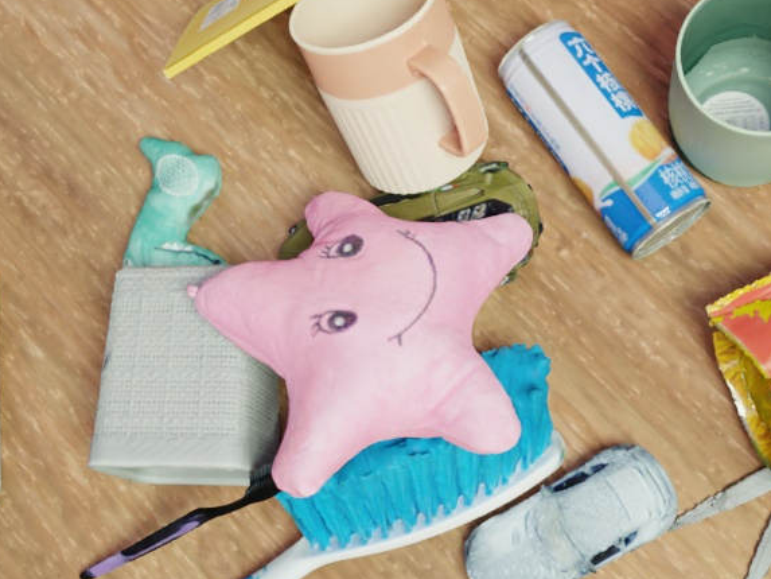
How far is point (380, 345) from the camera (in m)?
0.590
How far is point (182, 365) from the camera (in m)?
0.652
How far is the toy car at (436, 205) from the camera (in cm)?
71.0
